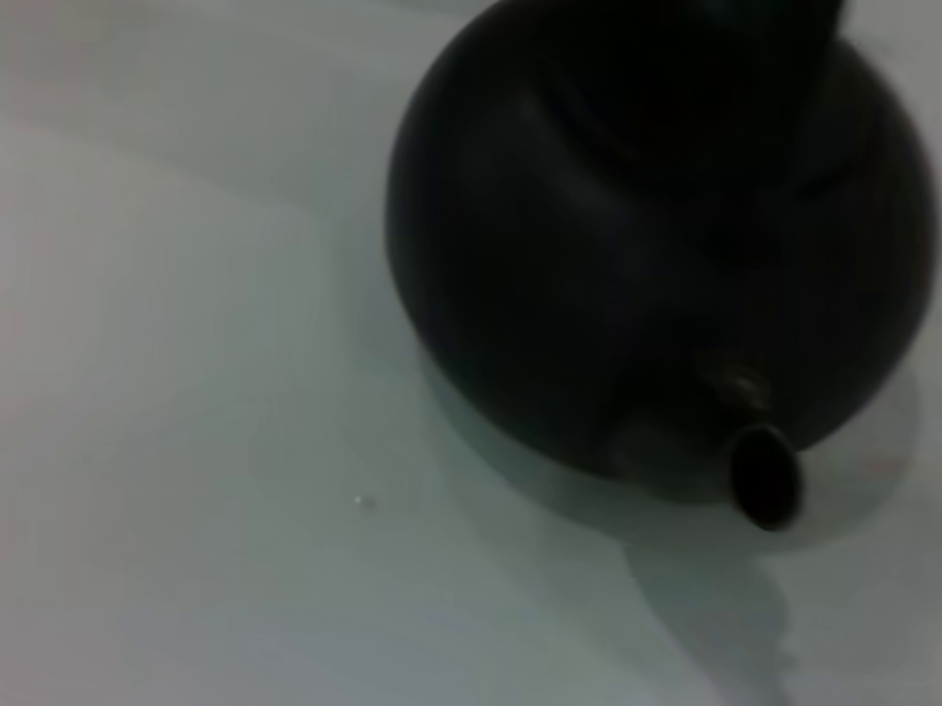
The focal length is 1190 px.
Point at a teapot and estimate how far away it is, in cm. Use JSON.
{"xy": [665, 213], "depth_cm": 22.7}
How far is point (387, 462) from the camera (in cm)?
30.0
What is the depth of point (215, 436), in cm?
29.5
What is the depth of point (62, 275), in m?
0.316
